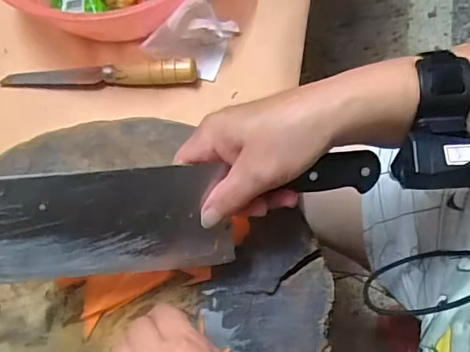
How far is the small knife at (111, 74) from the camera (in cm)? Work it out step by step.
Edges: (0, 85), (197, 71)
Real size across the view ≈ 20.5 cm
Size in pixels = sqrt((197 - 0)^2 + (85 - 71)^2) = 197 px
Focal length ≈ 490 px
Depth = focal length * real size / size in pixels = 490 * 20.5 / 197 = 51.0 cm
